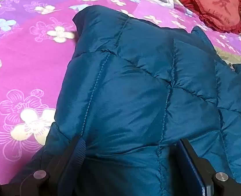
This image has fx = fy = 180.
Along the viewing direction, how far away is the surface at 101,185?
96 millimetres.
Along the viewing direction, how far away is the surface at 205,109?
145 millimetres.
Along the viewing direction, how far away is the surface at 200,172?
76 millimetres.
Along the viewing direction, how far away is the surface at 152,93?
134 millimetres.
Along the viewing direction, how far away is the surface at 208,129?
134 millimetres.
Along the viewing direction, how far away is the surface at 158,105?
131 millimetres.
